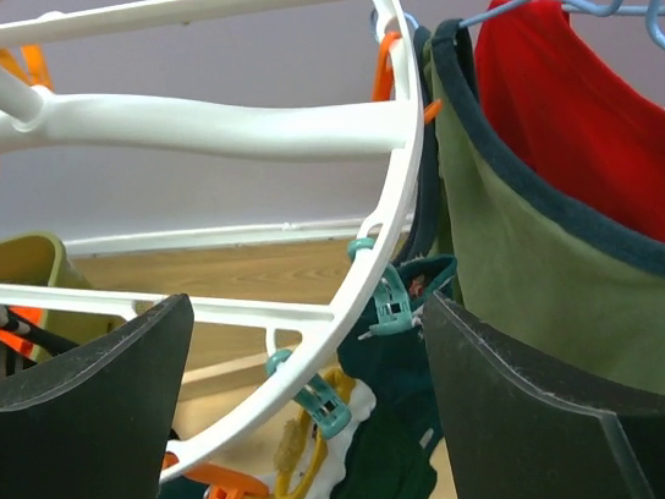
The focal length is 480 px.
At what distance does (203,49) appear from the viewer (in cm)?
57.5

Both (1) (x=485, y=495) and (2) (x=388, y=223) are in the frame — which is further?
(2) (x=388, y=223)

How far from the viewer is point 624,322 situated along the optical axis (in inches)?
10.43

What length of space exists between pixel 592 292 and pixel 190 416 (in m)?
0.530

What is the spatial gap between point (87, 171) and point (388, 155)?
27.63 inches

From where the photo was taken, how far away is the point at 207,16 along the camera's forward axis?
0.252m

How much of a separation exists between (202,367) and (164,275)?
7.91 inches

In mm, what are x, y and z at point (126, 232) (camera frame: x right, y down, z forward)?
(-380, -31, 875)

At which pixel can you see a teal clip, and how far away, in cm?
(385, 301), 20.2 cm

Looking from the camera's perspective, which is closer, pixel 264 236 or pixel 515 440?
pixel 515 440

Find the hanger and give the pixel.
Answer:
(407,166)

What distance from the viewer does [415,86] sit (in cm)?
19.4

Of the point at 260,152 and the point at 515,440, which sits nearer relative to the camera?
the point at 515,440

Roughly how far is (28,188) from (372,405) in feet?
2.568

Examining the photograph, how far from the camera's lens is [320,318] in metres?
0.180

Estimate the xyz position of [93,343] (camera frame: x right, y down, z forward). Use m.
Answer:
(-0.052, 0.020, 0.104)

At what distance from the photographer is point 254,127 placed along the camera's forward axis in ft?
0.680

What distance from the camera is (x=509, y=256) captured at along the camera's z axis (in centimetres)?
34.3

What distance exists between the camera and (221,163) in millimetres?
724
